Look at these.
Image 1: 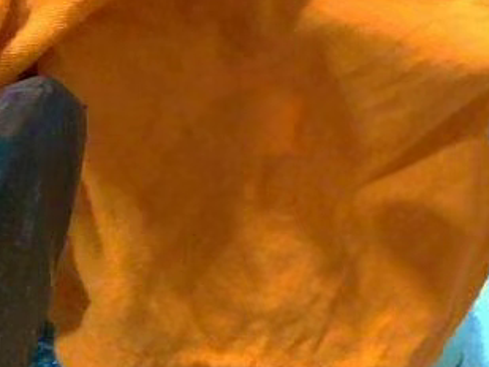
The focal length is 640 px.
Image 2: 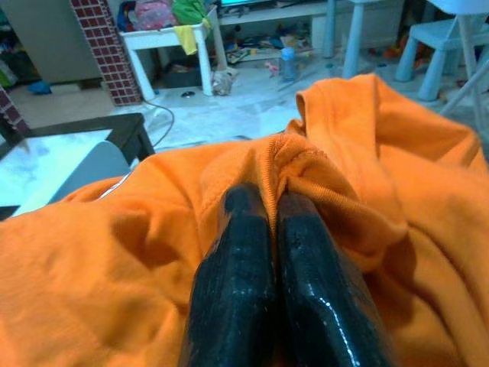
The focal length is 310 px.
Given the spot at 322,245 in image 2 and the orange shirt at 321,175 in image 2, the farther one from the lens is the orange shirt at 321,175 in image 2.
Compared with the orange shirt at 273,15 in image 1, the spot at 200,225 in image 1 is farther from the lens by three centimetres.
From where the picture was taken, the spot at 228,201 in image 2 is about eight centimetres away.
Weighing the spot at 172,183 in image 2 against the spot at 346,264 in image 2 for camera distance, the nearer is the spot at 346,264 in image 2.
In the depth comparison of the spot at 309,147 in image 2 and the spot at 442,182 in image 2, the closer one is the spot at 309,147 in image 2.
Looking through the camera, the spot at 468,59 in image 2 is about ninety-three centimetres away.
